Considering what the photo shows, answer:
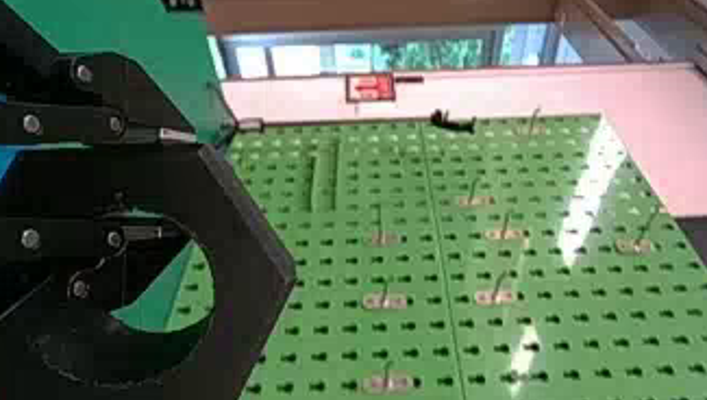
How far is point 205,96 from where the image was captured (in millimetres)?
1084

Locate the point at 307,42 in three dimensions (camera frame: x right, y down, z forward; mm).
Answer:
(-280, -979, 2898)

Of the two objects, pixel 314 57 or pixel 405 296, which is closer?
pixel 405 296

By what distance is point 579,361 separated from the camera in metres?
0.731

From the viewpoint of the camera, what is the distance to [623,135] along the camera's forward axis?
1.270 m

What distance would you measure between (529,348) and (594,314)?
0.457 feet

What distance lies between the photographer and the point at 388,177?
3.571 feet

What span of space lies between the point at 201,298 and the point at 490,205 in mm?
607

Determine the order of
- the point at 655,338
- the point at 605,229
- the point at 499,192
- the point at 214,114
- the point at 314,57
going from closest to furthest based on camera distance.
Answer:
the point at 655,338 < the point at 605,229 < the point at 499,192 < the point at 214,114 < the point at 314,57

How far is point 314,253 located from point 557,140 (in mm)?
680

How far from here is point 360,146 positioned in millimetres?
1179

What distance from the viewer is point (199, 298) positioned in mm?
876

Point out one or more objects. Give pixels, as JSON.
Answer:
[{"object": "nut", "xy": [251, 277]}]

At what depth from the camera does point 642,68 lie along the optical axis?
1.547m

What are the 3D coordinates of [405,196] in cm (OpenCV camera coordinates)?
(11.6, -0.8, 103.5)

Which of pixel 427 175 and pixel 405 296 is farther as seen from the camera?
pixel 427 175

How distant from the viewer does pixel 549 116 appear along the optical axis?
4.027 ft

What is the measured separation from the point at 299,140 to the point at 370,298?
0.521 metres
